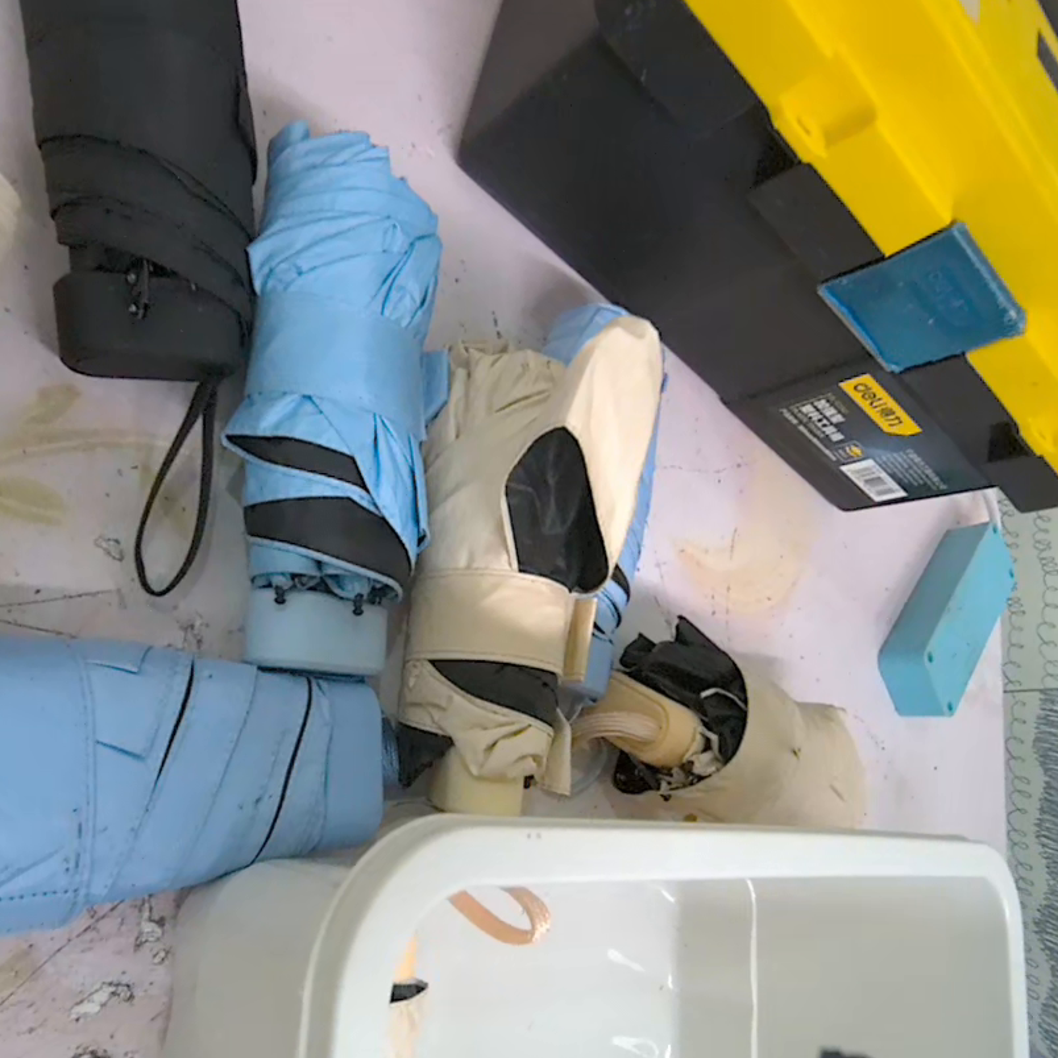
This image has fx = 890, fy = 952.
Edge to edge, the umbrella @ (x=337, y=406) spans 64 millimeters.
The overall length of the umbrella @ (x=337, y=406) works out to 164 millimeters.
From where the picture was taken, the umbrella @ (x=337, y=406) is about 284 millimeters away.
